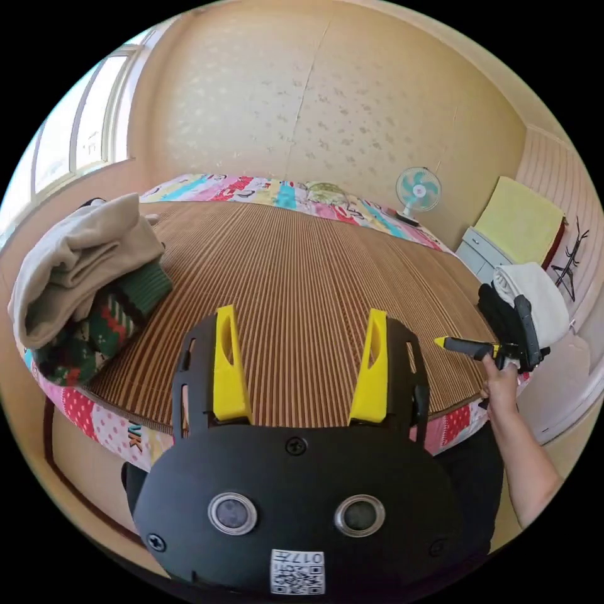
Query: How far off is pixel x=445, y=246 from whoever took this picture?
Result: 116.4 centimetres
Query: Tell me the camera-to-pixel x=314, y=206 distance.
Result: 104.3 centimetres
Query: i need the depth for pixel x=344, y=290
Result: 45.7 centimetres
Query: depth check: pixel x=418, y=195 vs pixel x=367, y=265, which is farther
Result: pixel x=418, y=195
